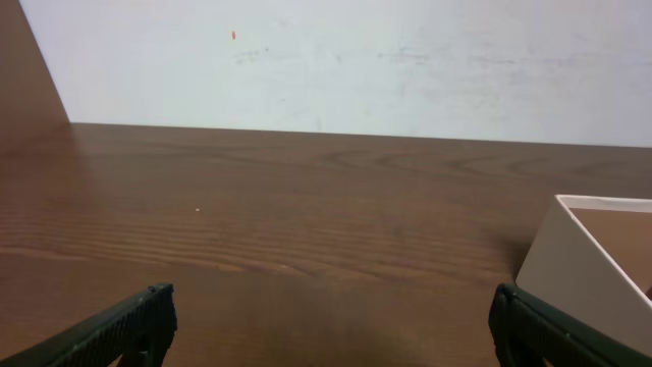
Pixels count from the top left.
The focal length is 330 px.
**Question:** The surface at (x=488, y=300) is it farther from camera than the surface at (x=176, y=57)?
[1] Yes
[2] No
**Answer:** [2] No

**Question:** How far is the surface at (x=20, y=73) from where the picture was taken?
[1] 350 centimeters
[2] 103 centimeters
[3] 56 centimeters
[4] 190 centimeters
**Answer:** [3] 56 centimeters

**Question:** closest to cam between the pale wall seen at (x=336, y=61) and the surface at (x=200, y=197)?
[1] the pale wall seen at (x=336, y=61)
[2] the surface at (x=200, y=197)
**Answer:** [2] the surface at (x=200, y=197)

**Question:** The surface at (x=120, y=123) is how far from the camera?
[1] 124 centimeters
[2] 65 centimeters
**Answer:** [2] 65 centimeters

